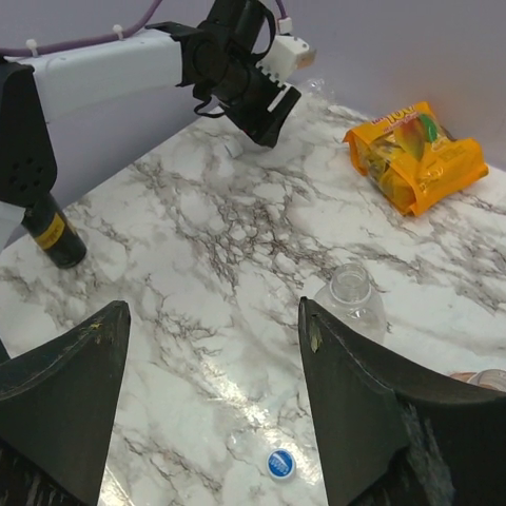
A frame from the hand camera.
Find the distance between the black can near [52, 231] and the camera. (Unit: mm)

Around 579 mm.

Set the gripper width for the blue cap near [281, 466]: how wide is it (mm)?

My estimate is 29 mm.

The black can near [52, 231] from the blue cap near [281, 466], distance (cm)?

Straight line: 42.3 cm.

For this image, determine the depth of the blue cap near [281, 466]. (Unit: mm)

Depth: 416 mm.

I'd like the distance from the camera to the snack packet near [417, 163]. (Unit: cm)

The depth is 56.9 cm.

